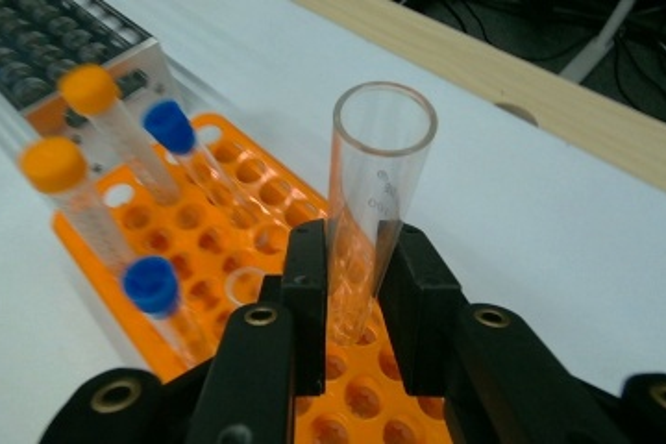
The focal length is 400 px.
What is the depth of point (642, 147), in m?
0.327
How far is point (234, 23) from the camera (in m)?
0.408
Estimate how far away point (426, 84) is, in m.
0.348
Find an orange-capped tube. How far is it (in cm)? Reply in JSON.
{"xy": [87, 87], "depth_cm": 16.7}
